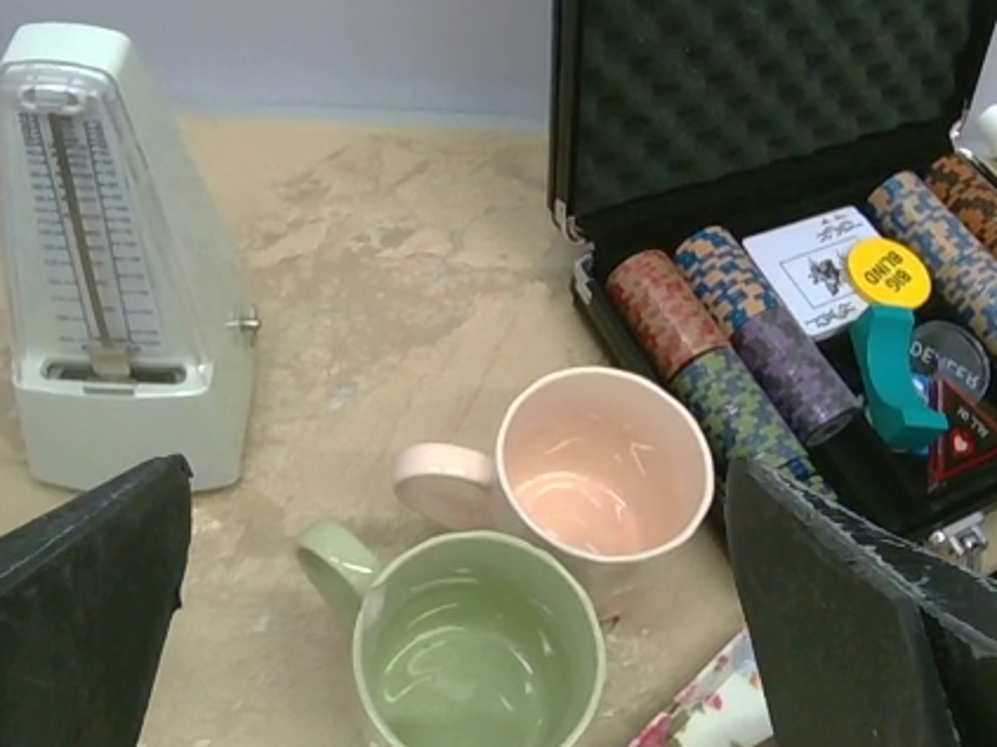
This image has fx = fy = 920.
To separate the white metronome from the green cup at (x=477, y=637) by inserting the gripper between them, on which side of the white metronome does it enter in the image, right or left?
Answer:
Right
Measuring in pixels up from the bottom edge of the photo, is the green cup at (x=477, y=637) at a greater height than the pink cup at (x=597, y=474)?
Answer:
No
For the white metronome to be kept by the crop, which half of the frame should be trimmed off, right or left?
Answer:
Right
